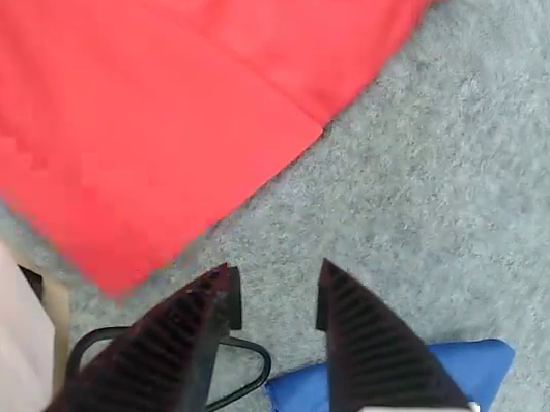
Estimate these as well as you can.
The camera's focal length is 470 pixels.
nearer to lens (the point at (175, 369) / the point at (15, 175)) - The point at (175, 369)
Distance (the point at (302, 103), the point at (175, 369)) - 5 inches
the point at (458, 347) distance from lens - 10 inches
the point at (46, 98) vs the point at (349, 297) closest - The point at (349, 297)
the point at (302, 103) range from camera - 8 inches
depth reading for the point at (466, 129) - 9 inches
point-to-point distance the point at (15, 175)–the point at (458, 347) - 9 inches
